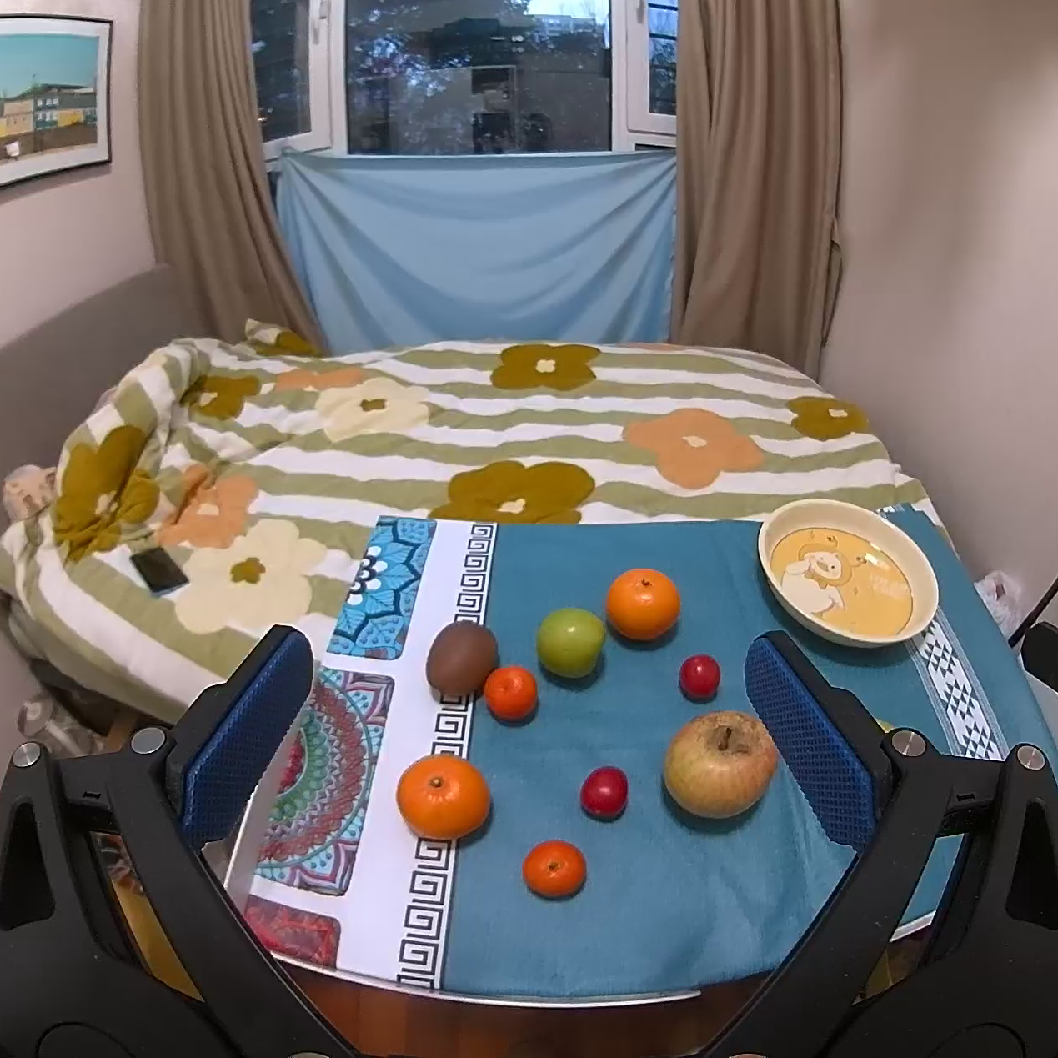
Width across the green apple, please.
about 0.047 m

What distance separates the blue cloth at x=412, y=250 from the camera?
about 1.506 m

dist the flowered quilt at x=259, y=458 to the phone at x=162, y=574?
about 0.364 m

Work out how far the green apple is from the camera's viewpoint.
about 0.353 m

